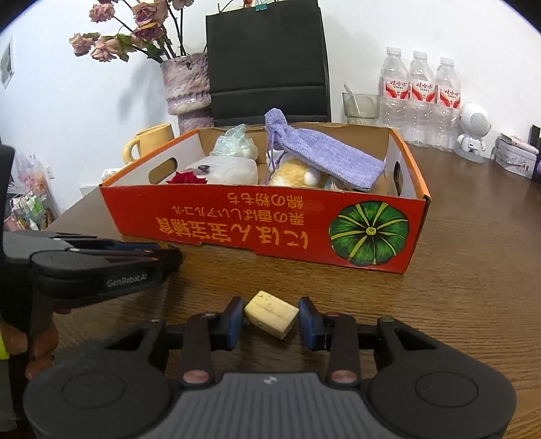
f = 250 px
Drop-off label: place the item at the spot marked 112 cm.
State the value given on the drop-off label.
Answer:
The drop-off label gives 112 cm.
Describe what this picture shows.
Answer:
A black gripper holds a small pale object above a dark wooden table, in front of a red cardboard box filled with assorted items.
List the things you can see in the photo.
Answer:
A red cardboard box of assorted items, a gripper holding a small pale object, a wooden table, plastic bottles, a yellow mug, a vase of flowers and a black panel are in view.
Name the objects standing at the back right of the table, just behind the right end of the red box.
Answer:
Clear plastic bottles
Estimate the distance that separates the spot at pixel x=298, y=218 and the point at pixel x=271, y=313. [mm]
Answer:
The 3D distance between the spot at pixel x=298, y=218 and the point at pixel x=271, y=313 comes to 75 mm.
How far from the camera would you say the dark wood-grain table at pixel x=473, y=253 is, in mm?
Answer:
As far as I can tell, the dark wood-grain table at pixel x=473, y=253 is 194 mm from the camera.
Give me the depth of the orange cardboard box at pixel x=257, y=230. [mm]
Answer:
Seen from the camera, the orange cardboard box at pixel x=257, y=230 lies at a depth of 206 mm.
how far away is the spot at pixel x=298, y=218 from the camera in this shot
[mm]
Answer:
The spot at pixel x=298, y=218 has a depth from the camera of 185 mm.
